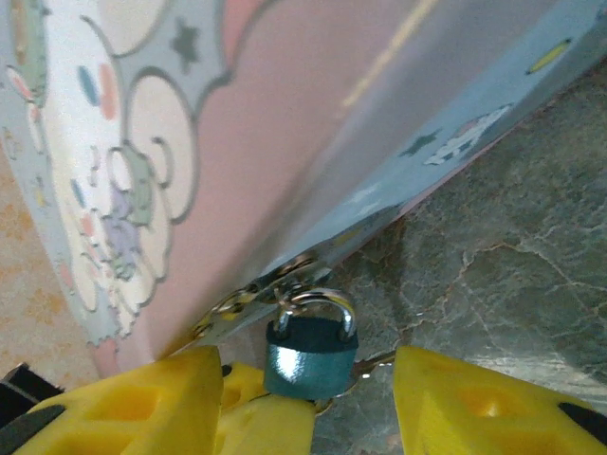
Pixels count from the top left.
Q: How far is the padlock at 310,350 from me, looking through this camera in inches? No need to be exact.
A: That's 4 in.
Q: How broad is the padlock at 310,350 in inches? No need to be exact.
A: It measures about 1 in.
